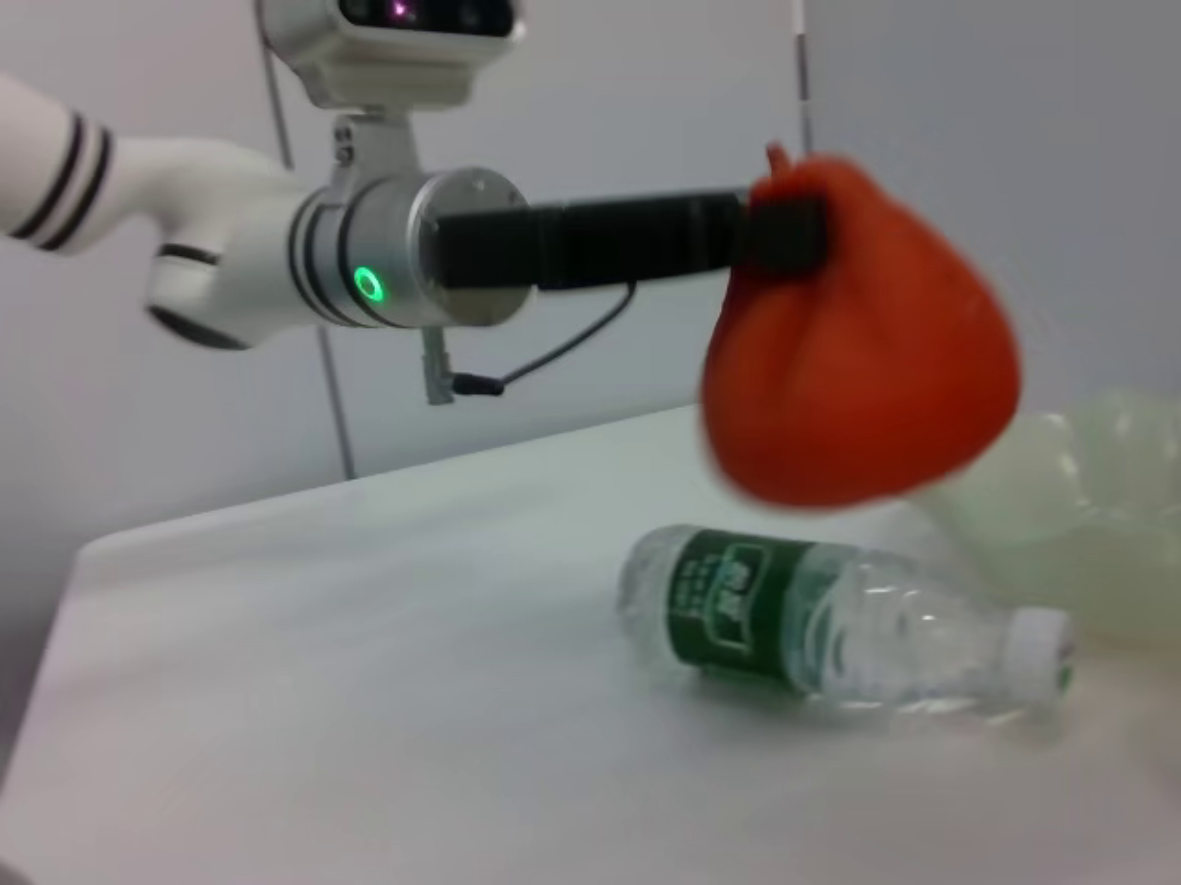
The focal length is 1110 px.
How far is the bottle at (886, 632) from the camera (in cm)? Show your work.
Physical span ≈ 17.6 cm
Opposite edges: (620, 582), (1071, 668)
Span in pixels = √((1071 - 620)² + (668 - 582)²) = 459 px
Depth = focal length × physical span / span in pixels = 1110 × 17.6 / 459 = 42.6 cm
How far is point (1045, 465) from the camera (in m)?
0.57
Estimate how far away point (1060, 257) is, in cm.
67.1
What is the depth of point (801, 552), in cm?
43.7
